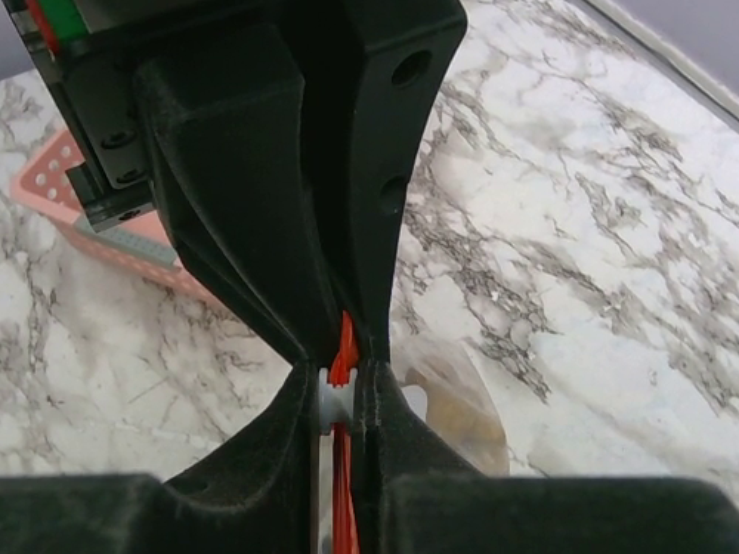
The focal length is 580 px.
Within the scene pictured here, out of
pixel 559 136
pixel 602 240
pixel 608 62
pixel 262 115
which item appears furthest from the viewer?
pixel 608 62

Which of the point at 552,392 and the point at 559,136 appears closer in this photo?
the point at 552,392

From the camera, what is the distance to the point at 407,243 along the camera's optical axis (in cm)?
48.2

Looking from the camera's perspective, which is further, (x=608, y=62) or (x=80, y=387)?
(x=608, y=62)

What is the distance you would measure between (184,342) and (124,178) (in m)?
0.33

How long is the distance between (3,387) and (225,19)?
43.0cm

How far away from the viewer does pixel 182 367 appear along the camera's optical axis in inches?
16.68

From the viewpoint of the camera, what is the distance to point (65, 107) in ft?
0.35

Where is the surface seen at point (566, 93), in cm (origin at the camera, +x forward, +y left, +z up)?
(57.5, -19.4, 18.0)

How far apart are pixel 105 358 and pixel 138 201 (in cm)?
31.4

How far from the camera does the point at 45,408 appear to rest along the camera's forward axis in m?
0.41

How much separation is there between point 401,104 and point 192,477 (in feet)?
0.23

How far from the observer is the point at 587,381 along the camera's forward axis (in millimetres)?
417

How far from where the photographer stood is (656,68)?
0.60 m

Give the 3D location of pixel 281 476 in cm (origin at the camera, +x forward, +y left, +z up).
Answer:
(7.5, 1.2, -2.6)

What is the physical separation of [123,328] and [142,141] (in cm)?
37.1

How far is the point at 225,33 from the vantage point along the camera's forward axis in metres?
0.08

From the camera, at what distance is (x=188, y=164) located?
8.8 centimetres

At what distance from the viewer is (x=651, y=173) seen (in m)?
0.52

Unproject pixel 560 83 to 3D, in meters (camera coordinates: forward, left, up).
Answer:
(0.583, -0.190, 0.192)

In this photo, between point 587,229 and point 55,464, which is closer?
point 55,464

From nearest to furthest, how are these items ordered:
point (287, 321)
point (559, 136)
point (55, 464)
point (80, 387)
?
point (287, 321) → point (55, 464) → point (80, 387) → point (559, 136)

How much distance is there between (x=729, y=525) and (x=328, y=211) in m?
0.10
